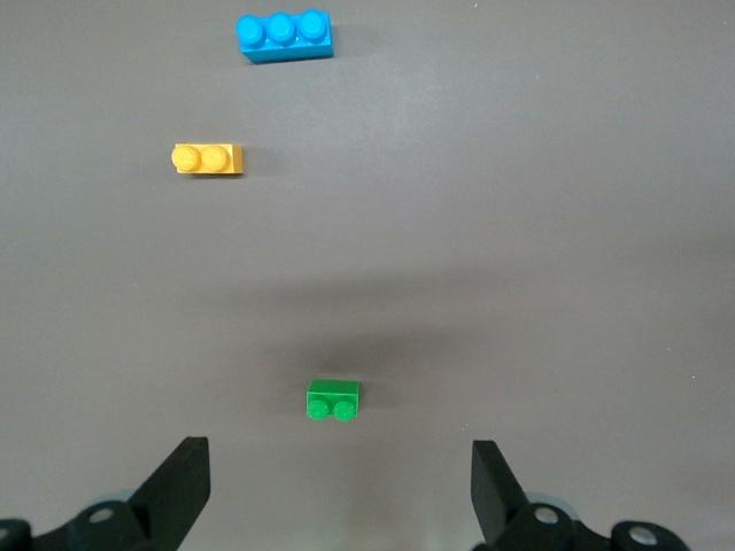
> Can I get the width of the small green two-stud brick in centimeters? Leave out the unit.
4.4
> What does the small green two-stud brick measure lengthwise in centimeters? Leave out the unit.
6.4
